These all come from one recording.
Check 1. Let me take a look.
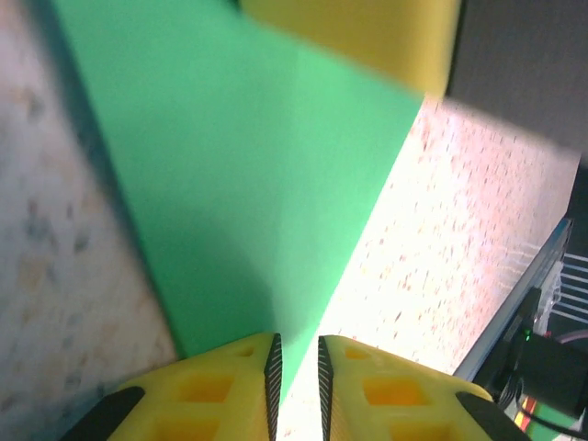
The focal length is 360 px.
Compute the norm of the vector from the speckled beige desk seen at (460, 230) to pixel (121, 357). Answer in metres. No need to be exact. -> 0.17 meters
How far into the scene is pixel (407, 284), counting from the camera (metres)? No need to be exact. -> 0.15 meters
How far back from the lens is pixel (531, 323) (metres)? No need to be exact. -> 0.40 meters
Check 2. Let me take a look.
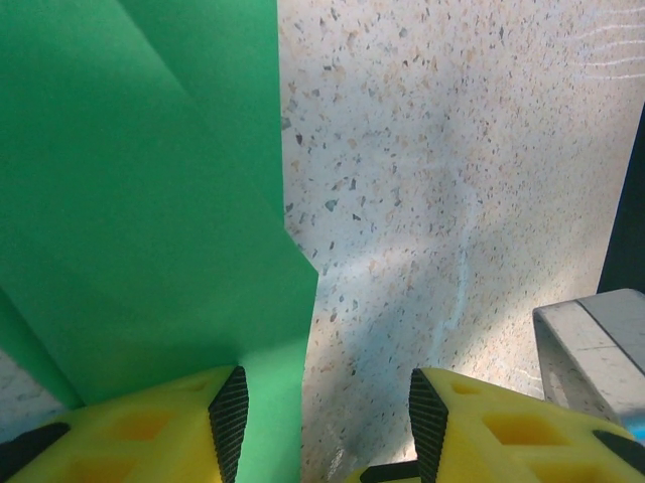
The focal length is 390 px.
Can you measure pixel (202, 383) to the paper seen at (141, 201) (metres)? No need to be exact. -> 0.04 meters
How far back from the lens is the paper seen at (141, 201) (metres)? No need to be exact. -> 0.07 meters
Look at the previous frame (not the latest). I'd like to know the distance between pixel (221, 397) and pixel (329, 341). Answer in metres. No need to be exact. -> 0.03 meters
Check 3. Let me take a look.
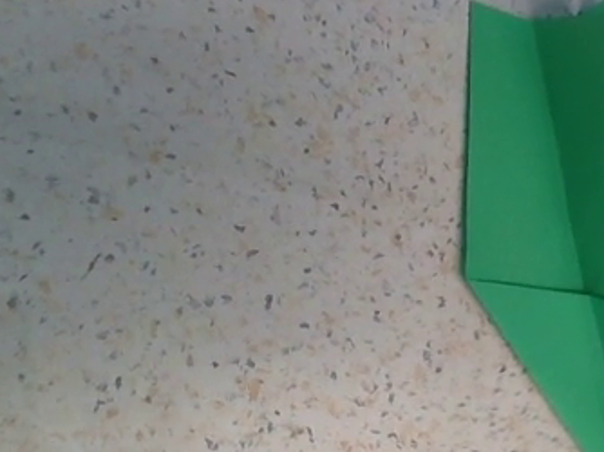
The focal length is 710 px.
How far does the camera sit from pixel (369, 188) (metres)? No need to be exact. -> 0.22 meters
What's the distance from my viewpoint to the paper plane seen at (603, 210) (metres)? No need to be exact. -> 0.24 meters
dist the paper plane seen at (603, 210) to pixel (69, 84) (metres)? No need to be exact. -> 0.17 meters
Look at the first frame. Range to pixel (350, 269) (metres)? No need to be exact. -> 0.12 meters
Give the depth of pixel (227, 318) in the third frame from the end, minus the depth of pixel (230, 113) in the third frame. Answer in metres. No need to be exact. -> -0.12 meters
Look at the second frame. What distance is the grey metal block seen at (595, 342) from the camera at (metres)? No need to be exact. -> 0.08 meters
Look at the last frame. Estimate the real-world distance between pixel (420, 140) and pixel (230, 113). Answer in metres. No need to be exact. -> 0.06 meters
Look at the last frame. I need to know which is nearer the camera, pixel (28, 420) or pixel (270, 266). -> Pixel (28, 420)
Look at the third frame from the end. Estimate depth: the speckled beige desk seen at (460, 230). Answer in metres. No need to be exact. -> 0.19 meters
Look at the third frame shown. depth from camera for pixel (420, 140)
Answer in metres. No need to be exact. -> 0.23 meters
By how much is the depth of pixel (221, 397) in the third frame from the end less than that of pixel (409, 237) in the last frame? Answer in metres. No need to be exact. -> 0.15 meters
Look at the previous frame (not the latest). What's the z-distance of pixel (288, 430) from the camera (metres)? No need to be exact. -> 0.11 meters
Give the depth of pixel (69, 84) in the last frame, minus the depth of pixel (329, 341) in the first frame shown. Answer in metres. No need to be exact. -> 0.10 meters
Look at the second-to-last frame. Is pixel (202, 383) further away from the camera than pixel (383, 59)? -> No
